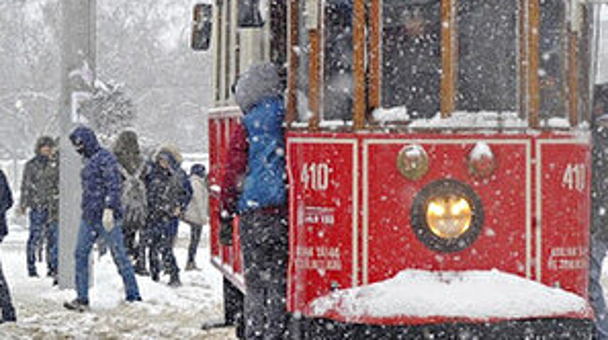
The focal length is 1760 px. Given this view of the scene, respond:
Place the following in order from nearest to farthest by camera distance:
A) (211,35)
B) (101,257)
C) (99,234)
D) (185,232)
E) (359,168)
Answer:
(359,168), (211,35), (99,234), (101,257), (185,232)

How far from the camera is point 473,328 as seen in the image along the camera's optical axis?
10.3 m

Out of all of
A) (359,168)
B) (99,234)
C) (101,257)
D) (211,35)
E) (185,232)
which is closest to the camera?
(359,168)

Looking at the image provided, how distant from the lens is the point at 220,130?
13901mm

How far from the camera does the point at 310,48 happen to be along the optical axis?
10.8 metres

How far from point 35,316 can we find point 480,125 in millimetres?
7842

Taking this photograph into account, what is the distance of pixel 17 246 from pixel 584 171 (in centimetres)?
2773

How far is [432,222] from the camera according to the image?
34.8ft

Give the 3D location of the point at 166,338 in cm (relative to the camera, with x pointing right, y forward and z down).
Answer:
(-121, 1547, 149)

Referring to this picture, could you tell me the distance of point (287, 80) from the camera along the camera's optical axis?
35.8 feet

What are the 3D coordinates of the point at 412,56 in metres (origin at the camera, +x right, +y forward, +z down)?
(0.66, 10.77, -0.69)

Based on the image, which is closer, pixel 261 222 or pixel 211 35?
pixel 261 222

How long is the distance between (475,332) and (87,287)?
8.38m

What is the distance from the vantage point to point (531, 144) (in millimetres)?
10698

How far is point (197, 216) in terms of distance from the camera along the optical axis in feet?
78.7

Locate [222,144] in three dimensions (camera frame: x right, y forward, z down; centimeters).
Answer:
(-63, 1364, -20)

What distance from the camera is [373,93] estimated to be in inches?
422

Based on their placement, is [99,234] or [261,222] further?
[99,234]

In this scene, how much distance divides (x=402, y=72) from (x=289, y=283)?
1.47 m

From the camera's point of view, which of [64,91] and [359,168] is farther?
[64,91]

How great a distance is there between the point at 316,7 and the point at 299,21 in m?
0.14

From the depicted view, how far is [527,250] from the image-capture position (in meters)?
10.7

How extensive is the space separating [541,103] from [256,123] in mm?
1752
